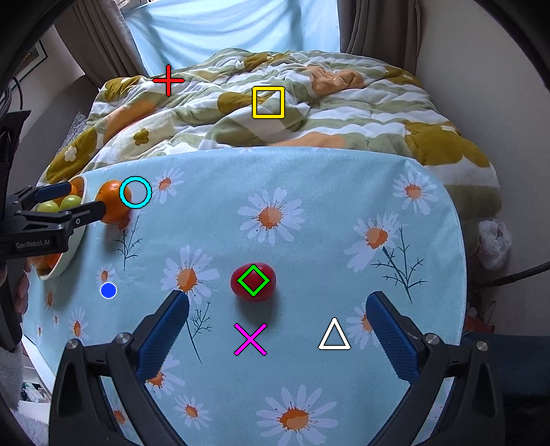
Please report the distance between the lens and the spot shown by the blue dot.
18.5 centimeters
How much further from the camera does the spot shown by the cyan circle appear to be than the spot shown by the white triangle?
9.4 centimeters
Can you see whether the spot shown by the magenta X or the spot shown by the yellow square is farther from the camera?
The spot shown by the yellow square
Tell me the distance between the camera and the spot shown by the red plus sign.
61.2 centimeters
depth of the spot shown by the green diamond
14.8 centimeters
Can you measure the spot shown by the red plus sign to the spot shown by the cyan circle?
73.4 centimeters
